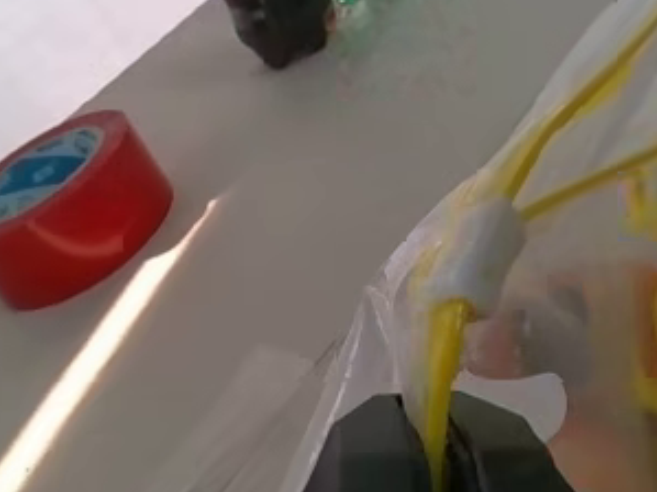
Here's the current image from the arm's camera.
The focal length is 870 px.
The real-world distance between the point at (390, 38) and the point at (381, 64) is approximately 3.4 centimeters.
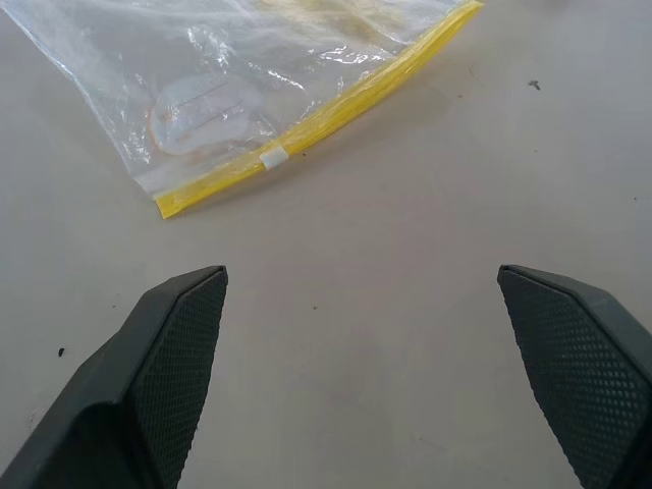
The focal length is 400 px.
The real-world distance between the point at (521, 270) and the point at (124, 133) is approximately 17.6 centimeters.
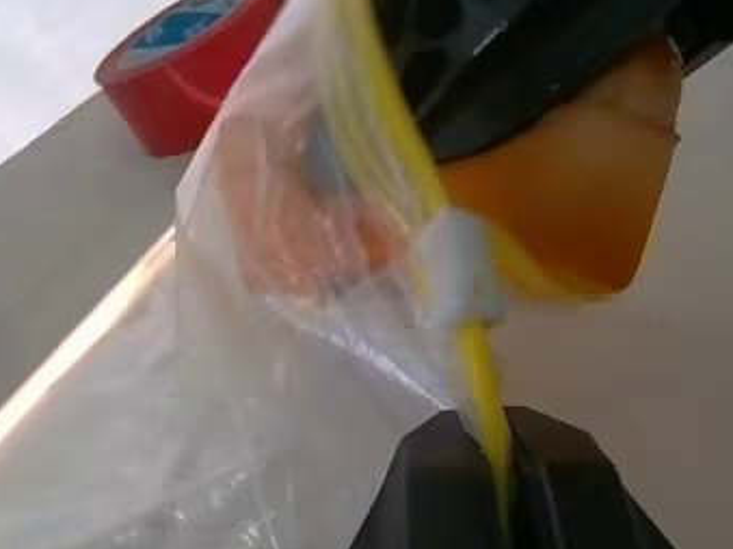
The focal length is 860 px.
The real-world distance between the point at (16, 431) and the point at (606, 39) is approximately 30.5 centimeters.
